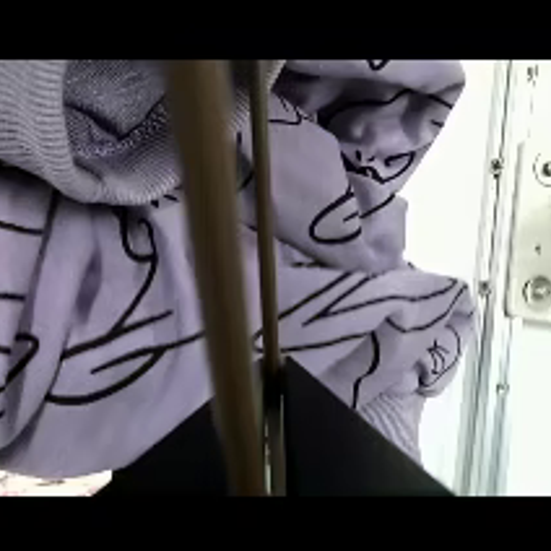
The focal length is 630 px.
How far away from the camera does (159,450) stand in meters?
0.074

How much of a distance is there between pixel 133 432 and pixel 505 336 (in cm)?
22.9

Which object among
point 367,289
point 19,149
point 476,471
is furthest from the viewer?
point 476,471

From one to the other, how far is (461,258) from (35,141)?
0.815ft

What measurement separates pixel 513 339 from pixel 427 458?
7.8 cm

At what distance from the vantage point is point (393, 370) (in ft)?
0.859

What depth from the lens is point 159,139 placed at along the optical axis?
0.577ft

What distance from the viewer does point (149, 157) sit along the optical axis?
0.559 feet

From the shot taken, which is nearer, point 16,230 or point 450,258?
point 16,230

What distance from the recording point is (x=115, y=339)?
0.163 metres

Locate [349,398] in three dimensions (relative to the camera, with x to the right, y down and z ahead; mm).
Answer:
(31, 52, 260)

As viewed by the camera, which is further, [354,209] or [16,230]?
[354,209]

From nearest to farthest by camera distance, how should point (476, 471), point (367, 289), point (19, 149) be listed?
point (19, 149)
point (367, 289)
point (476, 471)

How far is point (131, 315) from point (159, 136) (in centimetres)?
5.2

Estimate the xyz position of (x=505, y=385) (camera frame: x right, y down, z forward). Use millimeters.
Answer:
(122, 59, 333)

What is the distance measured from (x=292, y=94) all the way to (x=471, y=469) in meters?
0.213

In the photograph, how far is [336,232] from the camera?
235 mm

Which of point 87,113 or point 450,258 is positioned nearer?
point 87,113

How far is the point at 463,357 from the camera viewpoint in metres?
0.327

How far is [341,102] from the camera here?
0.254m

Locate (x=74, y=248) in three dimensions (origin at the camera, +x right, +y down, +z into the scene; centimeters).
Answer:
(-5.1, -0.7, 15.8)

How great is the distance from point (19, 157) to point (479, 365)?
26.2 centimetres

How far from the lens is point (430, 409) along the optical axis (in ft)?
1.055
